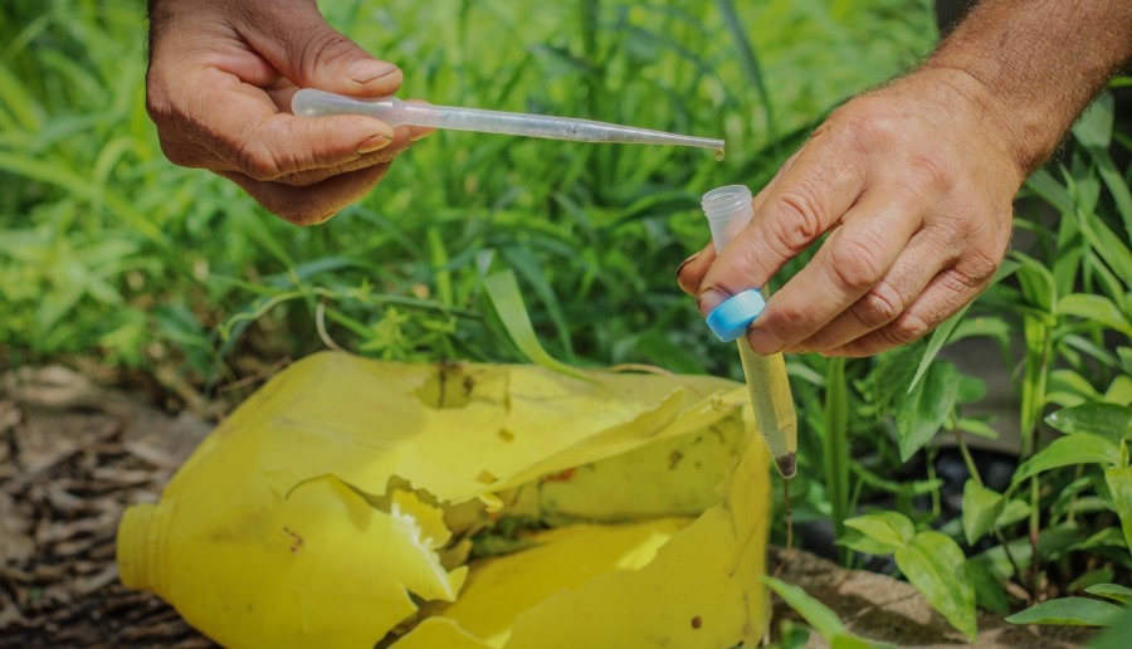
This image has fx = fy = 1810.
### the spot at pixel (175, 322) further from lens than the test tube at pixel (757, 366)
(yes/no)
yes

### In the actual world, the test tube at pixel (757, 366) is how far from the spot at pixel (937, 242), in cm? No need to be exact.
Best guess: 8 centimeters.

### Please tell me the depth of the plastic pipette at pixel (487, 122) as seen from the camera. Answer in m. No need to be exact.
Somewhere near 0.67 meters.

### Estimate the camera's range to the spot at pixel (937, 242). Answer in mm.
Looks like 606 millimeters.

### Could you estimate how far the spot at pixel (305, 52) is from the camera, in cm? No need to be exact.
72 centimeters, roughly.

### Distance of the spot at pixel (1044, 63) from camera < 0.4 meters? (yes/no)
no

